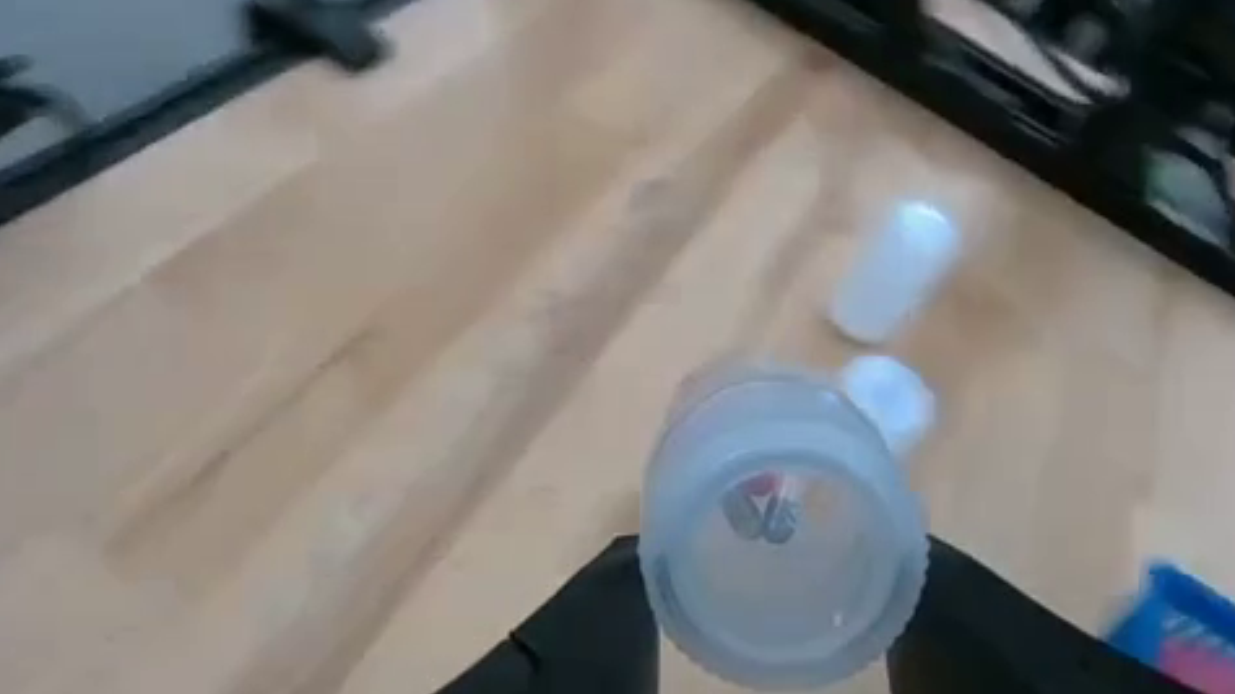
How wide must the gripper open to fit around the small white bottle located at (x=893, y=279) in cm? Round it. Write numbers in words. three centimetres
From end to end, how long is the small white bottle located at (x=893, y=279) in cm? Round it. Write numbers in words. six centimetres
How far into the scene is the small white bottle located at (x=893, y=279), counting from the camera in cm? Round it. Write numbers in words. thirty-six centimetres
